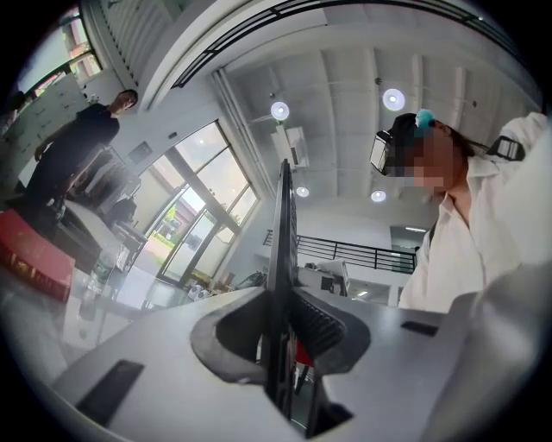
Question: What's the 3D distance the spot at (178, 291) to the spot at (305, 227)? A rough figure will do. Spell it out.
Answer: five hundred twelve centimetres

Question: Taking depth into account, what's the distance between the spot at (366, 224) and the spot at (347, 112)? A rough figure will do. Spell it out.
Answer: four hundred twenty-six centimetres

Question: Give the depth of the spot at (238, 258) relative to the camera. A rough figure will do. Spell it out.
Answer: four hundred fifty-eight centimetres

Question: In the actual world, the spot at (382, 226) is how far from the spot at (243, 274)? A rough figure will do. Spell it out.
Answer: five hundred ninety-four centimetres

